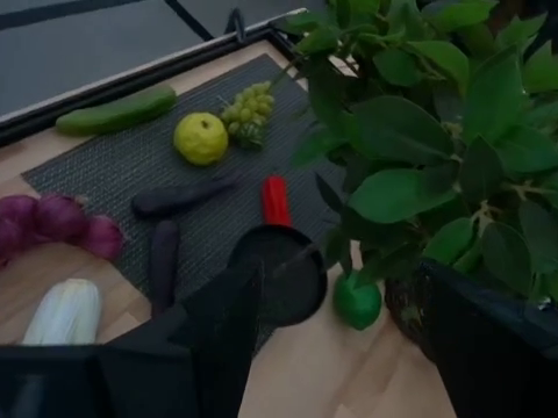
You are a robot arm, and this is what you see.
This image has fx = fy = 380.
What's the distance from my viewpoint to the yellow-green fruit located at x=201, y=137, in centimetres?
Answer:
53.0
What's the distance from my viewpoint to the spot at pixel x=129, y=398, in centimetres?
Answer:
4.1
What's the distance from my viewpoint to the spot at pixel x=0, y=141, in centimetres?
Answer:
47.4
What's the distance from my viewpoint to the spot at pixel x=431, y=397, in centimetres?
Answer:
54.0
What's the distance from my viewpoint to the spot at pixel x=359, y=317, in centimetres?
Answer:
50.2
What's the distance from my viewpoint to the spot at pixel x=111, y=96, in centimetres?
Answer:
55.9
